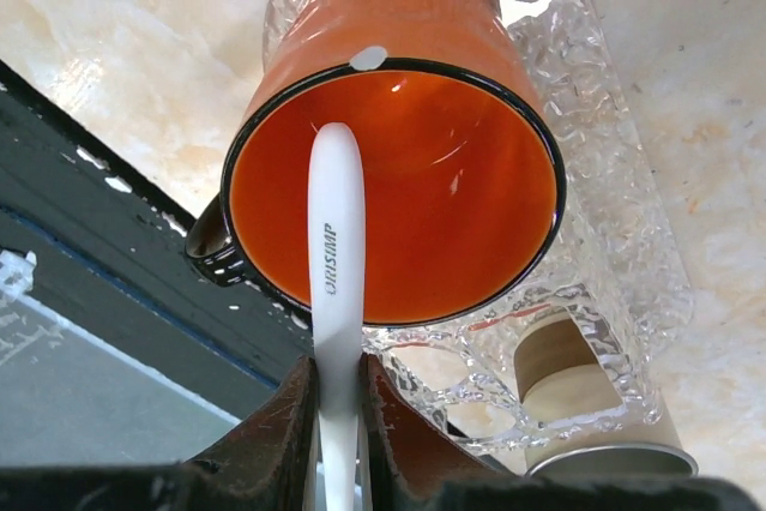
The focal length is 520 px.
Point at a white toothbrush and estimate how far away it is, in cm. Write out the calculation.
Pixel: (335, 164)
Endpoints: (314, 349), (361, 349)
Size in pixels = 361 - 314 = 47 px
True size ≈ 1.2 cm
Depth = focal length · true size / size in pixels = 520 · 1.2 / 47 = 13.3 cm
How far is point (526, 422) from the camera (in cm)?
21.9
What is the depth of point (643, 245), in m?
0.250
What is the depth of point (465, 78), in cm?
10.6
